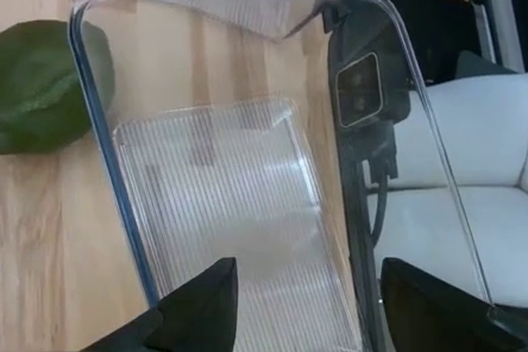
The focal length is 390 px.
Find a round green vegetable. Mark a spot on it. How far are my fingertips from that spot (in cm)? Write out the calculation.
Where the fingertips would meet: pixel (310, 278), depth: about 11.0 cm
Round green vegetable: pixel (37, 86), depth: about 17.4 cm
Forward = object depth - fingertip depth = 17.4 - 11.0 = 6.4 cm
Right of the fingertips: about -11.8 cm
Down from the fingertips: about -7.6 cm
Straight-line distance = sqrt(forward^2 + right^2 + down^2) = sqrt(6.4^2 + (-11.8)^2 + (-7.6)^2) = 15.4 cm
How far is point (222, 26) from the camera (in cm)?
26.8
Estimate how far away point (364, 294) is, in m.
0.283
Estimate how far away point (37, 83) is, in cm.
17.4
